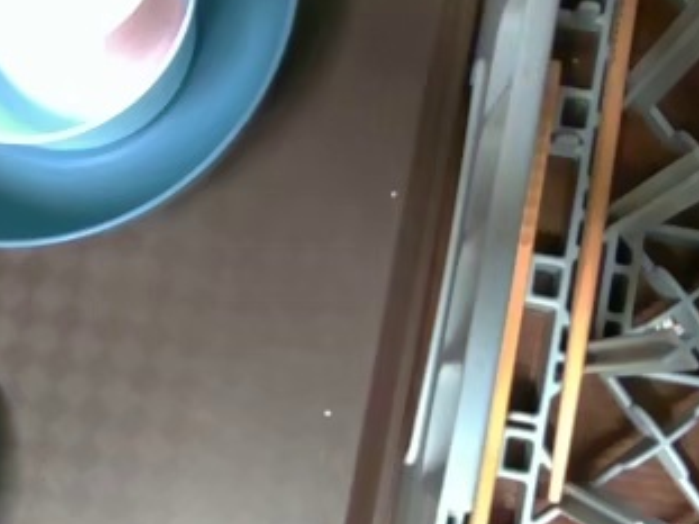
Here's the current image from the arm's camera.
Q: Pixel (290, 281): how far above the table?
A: 0.000 m
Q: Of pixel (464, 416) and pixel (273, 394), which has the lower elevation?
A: Pixel (273, 394)
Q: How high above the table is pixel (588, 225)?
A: 0.021 m
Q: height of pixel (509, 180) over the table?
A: 0.096 m
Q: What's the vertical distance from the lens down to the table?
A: 0.293 m
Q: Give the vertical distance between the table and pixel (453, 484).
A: 0.097 m
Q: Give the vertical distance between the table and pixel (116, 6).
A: 0.087 m
